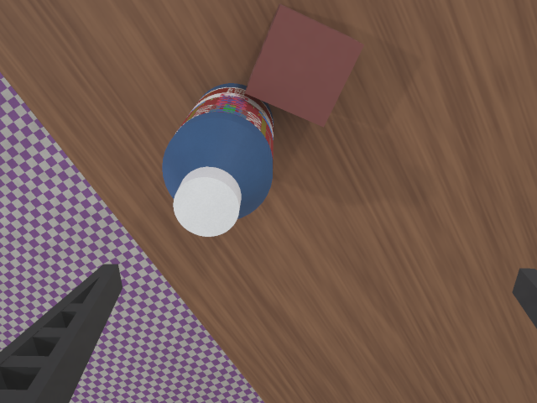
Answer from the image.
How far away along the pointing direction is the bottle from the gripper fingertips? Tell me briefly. 10.6 centimeters ahead.
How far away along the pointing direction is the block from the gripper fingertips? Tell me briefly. 17.7 centimeters ahead.
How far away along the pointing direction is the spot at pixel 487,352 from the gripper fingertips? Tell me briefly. 22.2 centimeters ahead.
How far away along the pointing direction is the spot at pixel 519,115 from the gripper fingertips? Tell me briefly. 23.0 centimeters ahead.
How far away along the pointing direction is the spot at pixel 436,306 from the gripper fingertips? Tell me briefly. 22.3 centimeters ahead.
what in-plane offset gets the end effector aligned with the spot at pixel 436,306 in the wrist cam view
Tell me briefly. Roughly 13.4 centimeters right and 19.6 centimeters down.
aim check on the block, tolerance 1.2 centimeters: No.
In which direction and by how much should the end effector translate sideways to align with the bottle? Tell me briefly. About 3.8 centimeters left, I think.
